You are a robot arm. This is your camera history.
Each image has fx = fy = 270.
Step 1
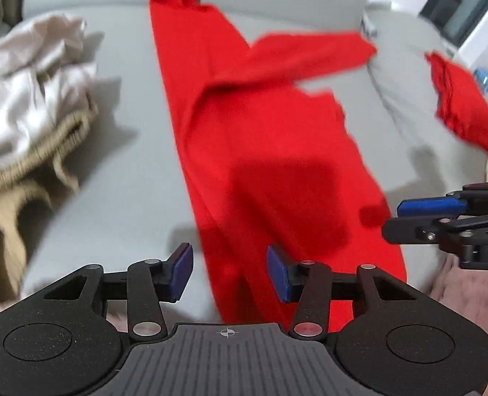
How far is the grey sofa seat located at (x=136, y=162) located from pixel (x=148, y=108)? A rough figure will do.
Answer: 0.08 m
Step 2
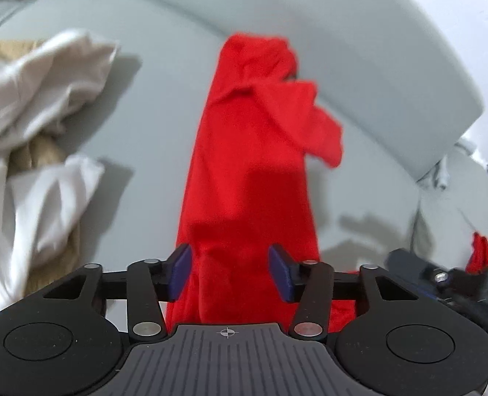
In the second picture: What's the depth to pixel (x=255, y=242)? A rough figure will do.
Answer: 0.29 m
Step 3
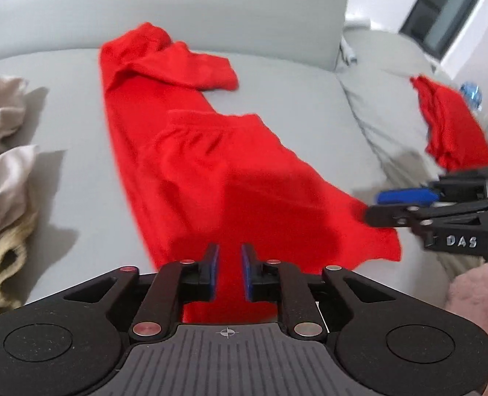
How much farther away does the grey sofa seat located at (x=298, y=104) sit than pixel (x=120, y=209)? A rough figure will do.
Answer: 0.21 m
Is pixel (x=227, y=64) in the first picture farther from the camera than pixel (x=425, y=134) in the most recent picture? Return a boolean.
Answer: False
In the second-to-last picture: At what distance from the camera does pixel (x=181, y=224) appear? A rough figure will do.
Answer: 0.26 m
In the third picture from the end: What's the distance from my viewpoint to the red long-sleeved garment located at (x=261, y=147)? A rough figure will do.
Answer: 0.28 m
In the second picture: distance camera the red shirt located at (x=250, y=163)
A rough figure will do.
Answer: 0.33 m
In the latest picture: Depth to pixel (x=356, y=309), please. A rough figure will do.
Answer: 0.07 m
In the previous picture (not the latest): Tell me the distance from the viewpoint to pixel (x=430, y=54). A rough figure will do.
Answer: 0.38 m
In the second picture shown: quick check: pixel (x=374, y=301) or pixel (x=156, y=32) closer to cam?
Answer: Pixel (x=374, y=301)
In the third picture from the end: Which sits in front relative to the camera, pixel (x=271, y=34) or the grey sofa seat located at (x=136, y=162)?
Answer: The grey sofa seat located at (x=136, y=162)
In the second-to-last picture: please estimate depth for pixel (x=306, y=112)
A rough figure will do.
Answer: 0.38 m
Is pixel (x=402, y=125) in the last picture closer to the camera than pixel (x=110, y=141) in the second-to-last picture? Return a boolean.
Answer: False
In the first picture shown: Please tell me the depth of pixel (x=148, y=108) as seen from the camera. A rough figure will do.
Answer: 0.29 m
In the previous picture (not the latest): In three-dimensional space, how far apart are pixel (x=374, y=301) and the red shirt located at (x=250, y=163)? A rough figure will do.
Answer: 0.27 m
